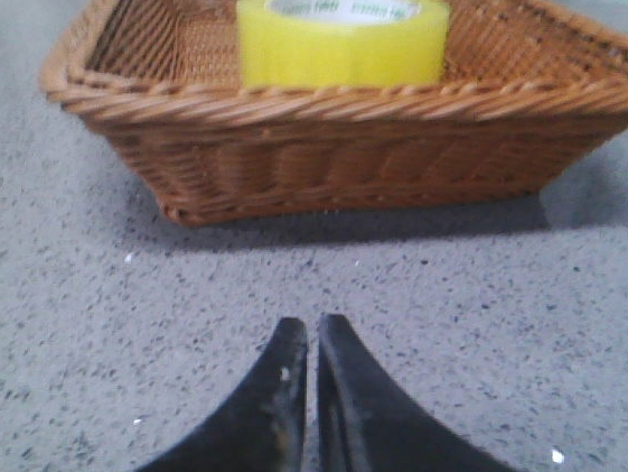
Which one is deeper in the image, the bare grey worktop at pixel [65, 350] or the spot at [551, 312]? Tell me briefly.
I'd go with the spot at [551, 312].
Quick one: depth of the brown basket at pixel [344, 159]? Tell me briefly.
Its depth is about 8.1 inches.
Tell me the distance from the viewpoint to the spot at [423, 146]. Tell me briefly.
That's 8.1 inches.
